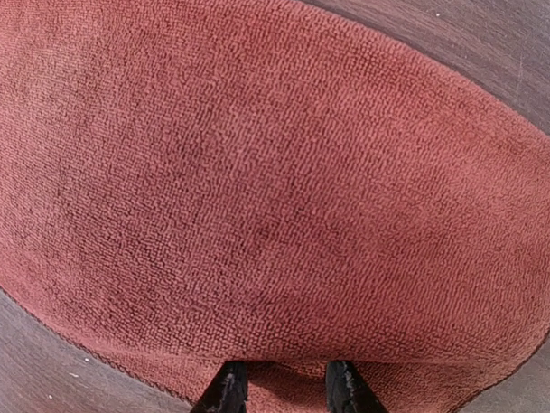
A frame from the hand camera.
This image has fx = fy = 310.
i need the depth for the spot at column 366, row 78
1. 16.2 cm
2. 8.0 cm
2
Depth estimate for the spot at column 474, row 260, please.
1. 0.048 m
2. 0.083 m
2
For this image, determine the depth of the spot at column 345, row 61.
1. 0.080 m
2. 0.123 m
1
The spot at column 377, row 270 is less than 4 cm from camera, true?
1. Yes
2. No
2
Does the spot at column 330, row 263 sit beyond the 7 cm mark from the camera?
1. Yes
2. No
1
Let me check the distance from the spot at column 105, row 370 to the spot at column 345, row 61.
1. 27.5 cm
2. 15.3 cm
2
